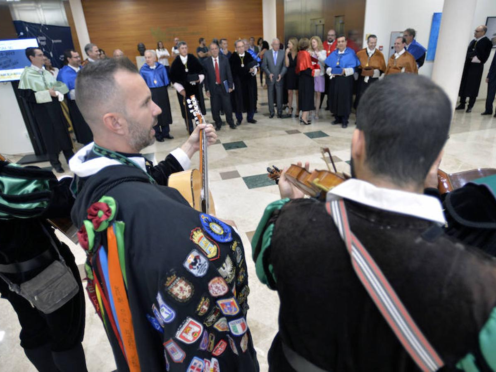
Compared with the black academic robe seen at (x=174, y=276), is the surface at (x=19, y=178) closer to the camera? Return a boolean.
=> False
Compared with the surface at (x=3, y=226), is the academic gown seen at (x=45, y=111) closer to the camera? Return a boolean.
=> False
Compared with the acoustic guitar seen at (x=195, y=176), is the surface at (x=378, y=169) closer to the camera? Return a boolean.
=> True
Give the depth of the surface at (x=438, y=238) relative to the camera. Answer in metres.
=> Depth: 0.819 m.
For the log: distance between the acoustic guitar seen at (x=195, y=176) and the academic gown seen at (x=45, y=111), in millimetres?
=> approx 3874 mm
